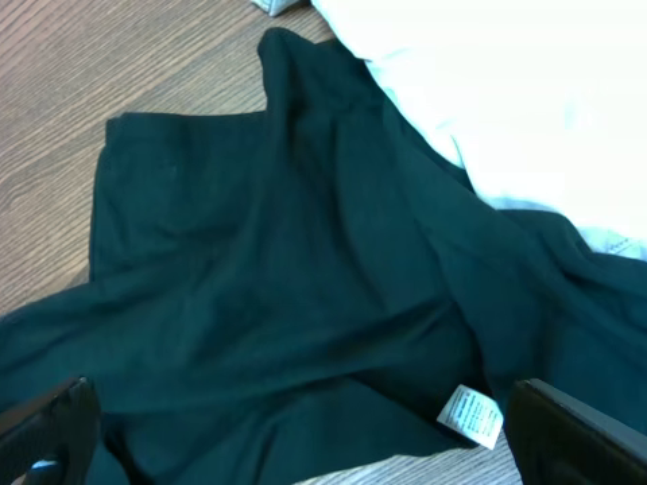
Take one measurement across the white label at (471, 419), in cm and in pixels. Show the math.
True size ≈ 2.8 cm
Edge pixels: (462, 438), (485, 395)
Apparent size = sqrt((485 - 462)^2 + (438 - 395)^2) = 49 px
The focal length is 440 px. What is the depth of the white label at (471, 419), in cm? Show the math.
Depth = focal length * true size / apparent size = 440 * 2.8 / 49 = 25.1 cm
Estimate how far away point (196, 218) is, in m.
0.316
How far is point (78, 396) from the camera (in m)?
0.087
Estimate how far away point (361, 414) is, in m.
0.259
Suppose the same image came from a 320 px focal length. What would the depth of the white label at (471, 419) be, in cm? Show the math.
Depth = focal length * true size / apparent size = 320 * 2.8 / 49 = 18.3 cm
